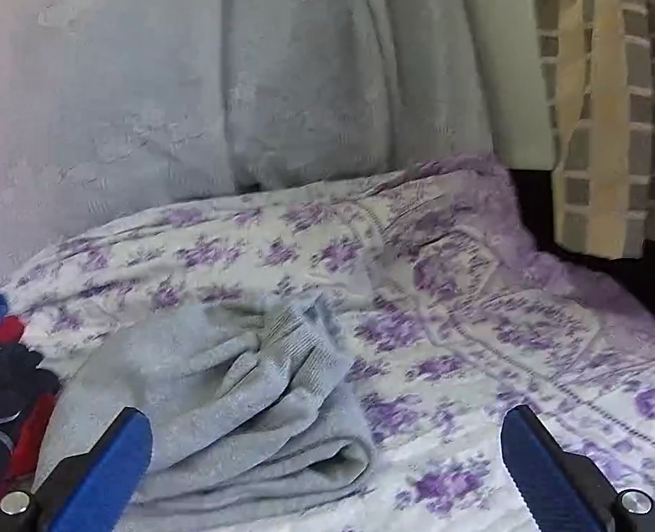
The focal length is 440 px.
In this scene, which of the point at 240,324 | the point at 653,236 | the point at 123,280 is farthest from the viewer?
the point at 123,280

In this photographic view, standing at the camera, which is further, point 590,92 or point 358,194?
point 358,194

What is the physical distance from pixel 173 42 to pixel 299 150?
262 millimetres

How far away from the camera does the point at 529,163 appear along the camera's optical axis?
684 millimetres

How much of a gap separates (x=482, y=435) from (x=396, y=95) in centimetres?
58.1

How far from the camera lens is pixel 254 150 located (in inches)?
25.06

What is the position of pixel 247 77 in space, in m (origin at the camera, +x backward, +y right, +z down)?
(-0.606, -0.119, -0.282)

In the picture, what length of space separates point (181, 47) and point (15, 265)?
0.437 metres

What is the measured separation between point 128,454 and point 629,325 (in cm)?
49.7

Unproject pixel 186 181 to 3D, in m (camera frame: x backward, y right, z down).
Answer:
(-0.618, -0.208, -0.126)

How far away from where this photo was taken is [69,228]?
0.591m

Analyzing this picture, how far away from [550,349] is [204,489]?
34.7 cm

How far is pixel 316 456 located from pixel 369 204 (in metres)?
0.393

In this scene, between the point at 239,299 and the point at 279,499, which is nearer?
the point at 279,499

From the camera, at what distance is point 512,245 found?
0.529m

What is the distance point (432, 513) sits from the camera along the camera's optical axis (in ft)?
0.743

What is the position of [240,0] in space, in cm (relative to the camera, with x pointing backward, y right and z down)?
(-58.5, -13.5, -41.6)

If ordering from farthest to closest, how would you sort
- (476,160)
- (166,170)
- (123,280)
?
(476,160)
(166,170)
(123,280)

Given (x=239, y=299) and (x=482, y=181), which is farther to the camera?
(x=482, y=181)

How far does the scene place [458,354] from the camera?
0.426 m

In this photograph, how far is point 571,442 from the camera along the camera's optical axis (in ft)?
0.853

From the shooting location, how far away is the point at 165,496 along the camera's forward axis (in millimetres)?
231

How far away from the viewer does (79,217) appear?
590 millimetres
